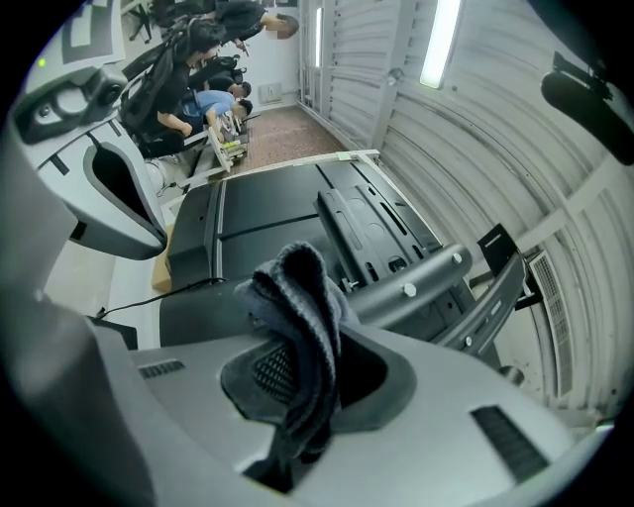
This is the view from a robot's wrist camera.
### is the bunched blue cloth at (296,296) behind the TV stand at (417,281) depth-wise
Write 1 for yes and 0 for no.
0

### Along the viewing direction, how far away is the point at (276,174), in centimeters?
45.2 cm

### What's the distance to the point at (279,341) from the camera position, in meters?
0.072 m

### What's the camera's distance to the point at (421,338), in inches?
5.9 in

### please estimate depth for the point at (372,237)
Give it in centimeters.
22.7 cm

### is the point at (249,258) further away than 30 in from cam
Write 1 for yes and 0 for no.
0

